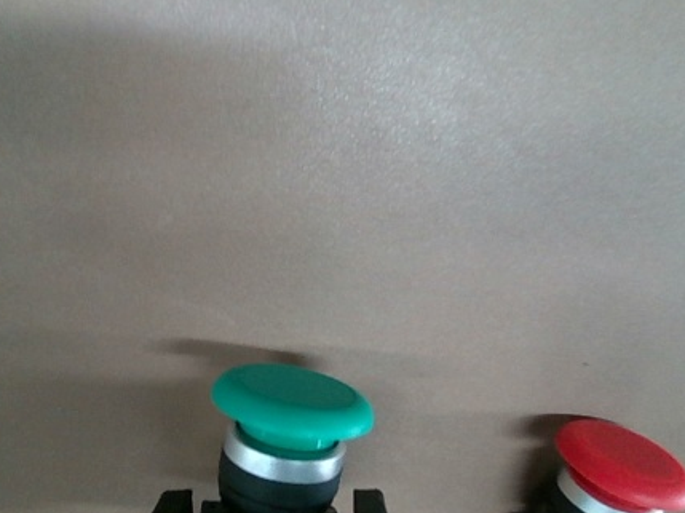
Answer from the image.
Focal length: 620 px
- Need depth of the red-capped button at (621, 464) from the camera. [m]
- Around 0.171 metres.
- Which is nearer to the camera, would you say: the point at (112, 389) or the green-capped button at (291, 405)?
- I'd say the green-capped button at (291, 405).
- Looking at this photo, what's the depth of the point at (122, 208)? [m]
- Its depth is about 0.149 metres.
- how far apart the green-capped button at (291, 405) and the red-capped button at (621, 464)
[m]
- Close to 0.101 metres.
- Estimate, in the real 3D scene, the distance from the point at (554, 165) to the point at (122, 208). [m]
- Close to 0.112 metres.
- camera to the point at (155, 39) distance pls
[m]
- Around 0.141 metres.
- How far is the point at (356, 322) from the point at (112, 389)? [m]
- 0.068 metres
